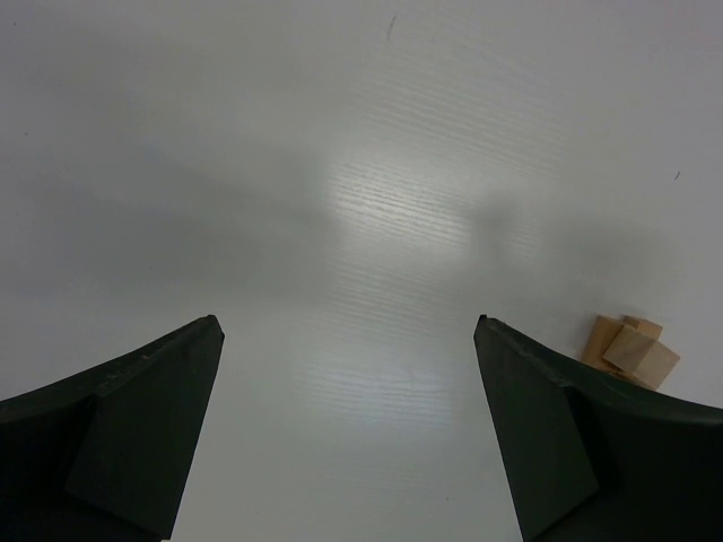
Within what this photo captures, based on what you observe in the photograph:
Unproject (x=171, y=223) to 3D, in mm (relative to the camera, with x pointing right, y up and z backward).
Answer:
(-117, 29, -264)

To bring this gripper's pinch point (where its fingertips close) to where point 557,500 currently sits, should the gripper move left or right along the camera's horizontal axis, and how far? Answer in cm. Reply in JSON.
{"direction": "right", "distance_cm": 4.4}

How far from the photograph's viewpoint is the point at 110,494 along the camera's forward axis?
0.277 feet

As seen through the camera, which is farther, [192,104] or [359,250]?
[359,250]

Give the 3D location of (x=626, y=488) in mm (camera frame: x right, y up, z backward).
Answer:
(38, -31, -63)

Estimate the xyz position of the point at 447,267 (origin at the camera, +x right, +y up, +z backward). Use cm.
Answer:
(5.7, 0.3, -30.6)

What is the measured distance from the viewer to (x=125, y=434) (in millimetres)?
90

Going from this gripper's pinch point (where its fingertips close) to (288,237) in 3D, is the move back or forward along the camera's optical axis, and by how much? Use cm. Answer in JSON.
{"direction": "forward", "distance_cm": 13.1}

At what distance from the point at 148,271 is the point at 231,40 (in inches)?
5.65

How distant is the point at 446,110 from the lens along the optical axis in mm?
280

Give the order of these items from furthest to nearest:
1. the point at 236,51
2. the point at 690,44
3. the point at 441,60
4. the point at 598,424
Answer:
the point at 690,44 > the point at 441,60 > the point at 236,51 > the point at 598,424

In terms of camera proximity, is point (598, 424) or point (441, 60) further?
point (441, 60)

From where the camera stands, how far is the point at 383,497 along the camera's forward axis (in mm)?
344

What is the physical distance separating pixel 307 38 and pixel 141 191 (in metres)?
0.131

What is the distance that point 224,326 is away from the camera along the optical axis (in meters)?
0.286

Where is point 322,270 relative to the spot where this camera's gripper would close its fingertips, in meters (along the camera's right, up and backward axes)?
(-0.022, 0.019, -0.140)

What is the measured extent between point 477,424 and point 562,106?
239mm

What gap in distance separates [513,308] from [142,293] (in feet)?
0.827

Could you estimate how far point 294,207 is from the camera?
0.276 metres

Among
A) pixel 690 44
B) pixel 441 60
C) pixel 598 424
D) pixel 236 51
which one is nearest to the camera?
pixel 598 424

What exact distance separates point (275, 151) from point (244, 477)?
8.96 inches

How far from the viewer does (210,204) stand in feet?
0.872

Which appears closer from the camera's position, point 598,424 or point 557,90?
point 598,424

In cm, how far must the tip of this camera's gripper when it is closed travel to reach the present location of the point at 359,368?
17.1

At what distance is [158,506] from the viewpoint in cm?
10.4

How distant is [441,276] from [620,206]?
0.145 meters

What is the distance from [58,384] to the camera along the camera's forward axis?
0.296 ft
